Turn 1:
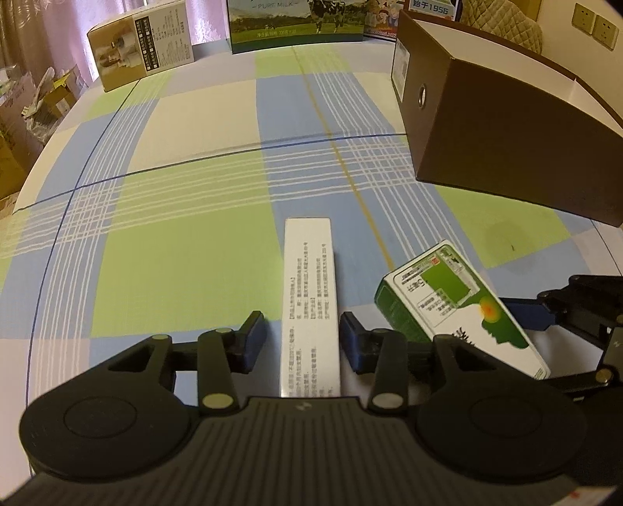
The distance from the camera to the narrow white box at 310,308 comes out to 5.2 inches.
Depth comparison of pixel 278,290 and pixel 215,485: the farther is pixel 278,290.
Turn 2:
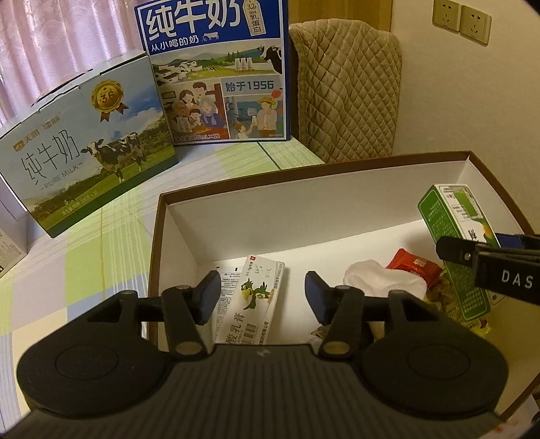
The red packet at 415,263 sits 9.3 inches from the camera.
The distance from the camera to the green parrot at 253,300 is 8.4 inches.
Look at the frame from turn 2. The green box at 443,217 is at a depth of 6.5 inches.
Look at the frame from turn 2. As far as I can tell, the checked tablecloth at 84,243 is 12.4 inches from the camera.
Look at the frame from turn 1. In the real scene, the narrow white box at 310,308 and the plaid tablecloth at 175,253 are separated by 4.8 inches, point to point.
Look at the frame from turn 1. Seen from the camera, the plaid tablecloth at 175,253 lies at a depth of 8.0 inches.
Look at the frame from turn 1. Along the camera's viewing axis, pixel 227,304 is 7.1 inches out.
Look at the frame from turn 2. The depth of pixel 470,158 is 8.7 inches.
